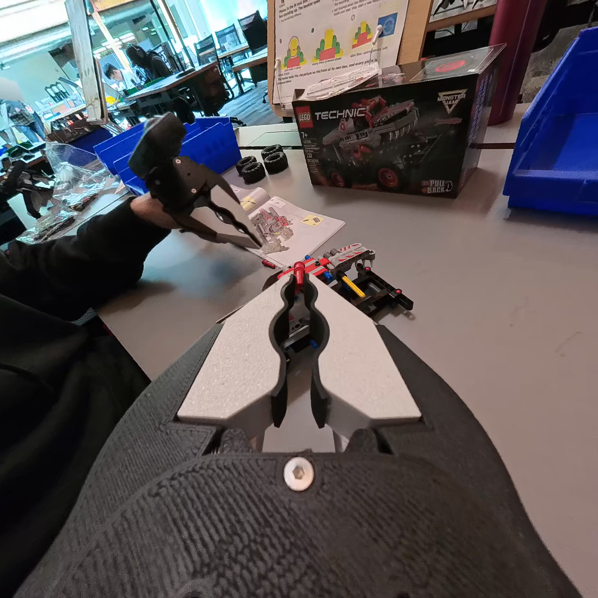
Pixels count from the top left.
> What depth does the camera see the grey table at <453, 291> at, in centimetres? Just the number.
26.7
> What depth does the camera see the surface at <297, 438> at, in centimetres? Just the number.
21.9
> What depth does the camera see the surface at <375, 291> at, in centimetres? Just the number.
28.3
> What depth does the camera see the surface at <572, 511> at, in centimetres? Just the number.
15.1
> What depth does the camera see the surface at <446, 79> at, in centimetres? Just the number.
27.5
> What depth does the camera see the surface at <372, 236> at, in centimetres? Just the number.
35.8
